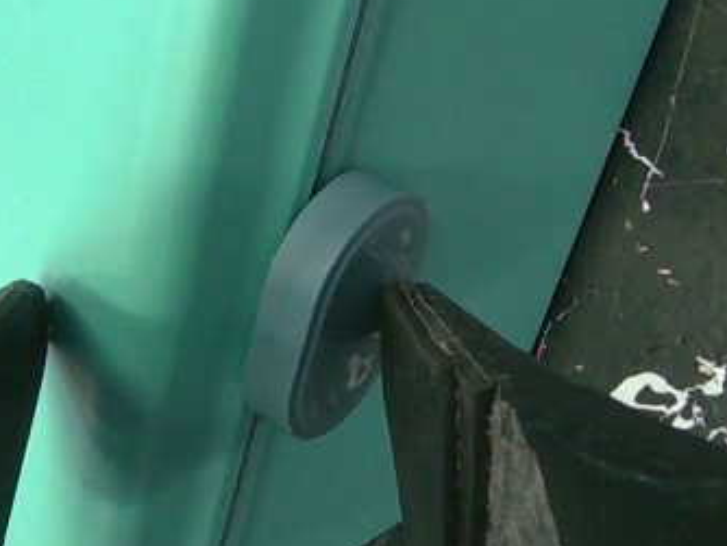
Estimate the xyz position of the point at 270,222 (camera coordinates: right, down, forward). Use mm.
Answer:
(-14, -8, 130)

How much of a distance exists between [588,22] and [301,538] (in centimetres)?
12.8

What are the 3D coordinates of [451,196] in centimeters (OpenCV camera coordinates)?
(1.7, -1.5, 17.2)

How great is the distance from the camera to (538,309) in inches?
9.70

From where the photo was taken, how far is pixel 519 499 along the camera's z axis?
0.272ft

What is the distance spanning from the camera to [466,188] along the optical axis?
0.176 metres

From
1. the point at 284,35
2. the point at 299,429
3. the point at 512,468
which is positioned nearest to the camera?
the point at 512,468

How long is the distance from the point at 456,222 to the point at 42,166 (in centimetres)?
8.4

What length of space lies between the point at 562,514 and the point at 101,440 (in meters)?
0.093

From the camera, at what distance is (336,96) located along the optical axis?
0.128 meters

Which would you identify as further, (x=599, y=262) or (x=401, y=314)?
(x=599, y=262)

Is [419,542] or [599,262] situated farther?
[599,262]

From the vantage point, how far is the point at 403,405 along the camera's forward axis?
0.437 ft

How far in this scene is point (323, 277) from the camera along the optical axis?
12.9 cm

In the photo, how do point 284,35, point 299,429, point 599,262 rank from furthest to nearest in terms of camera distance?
point 599,262
point 299,429
point 284,35

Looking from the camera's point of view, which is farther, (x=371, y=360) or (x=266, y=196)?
(x=371, y=360)

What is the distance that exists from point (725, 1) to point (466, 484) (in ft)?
0.538

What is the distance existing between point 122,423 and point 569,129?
124 millimetres

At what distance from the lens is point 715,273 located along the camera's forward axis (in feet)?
0.749

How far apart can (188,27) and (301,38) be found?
0.053 feet

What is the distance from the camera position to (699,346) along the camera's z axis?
0.234 m

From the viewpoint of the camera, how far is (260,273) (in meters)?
0.134

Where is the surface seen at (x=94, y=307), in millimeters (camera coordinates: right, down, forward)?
(-44, 6, 136)
